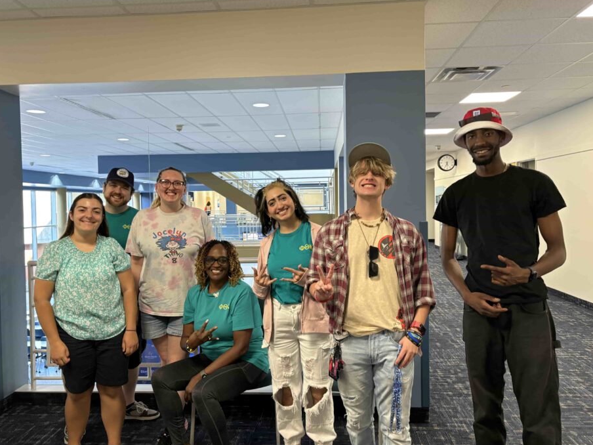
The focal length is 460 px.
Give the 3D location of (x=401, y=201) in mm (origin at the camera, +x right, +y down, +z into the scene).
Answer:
(677, -139, 2986)

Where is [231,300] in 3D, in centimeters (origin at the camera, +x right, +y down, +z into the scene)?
(-34, 41, 241)

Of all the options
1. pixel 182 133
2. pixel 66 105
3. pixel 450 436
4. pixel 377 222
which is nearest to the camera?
pixel 377 222

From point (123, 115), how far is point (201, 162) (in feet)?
16.0

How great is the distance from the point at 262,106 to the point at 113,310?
13.8 ft

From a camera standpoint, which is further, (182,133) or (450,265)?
(182,133)

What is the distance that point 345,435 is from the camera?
9.15ft

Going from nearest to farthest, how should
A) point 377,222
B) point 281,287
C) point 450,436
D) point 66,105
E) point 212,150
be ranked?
point 377,222, point 281,287, point 450,436, point 66,105, point 212,150

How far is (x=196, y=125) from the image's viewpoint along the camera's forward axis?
23.8 feet

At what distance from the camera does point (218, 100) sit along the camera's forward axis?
18.3 ft

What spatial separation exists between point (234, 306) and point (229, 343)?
8.2 inches

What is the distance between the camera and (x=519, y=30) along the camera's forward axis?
3.51m

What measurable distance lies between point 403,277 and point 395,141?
1398mm

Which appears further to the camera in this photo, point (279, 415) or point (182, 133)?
point (182, 133)

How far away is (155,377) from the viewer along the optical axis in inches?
91.8

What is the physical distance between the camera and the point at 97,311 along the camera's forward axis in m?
2.34

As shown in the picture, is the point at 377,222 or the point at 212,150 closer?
the point at 377,222

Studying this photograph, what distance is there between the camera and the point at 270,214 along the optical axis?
2.28 meters

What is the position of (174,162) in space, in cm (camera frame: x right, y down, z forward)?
(-310, -152, 1145)

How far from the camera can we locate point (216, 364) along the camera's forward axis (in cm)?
234

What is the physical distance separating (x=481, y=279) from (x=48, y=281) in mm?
2098

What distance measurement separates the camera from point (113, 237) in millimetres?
2817

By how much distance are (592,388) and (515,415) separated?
94cm
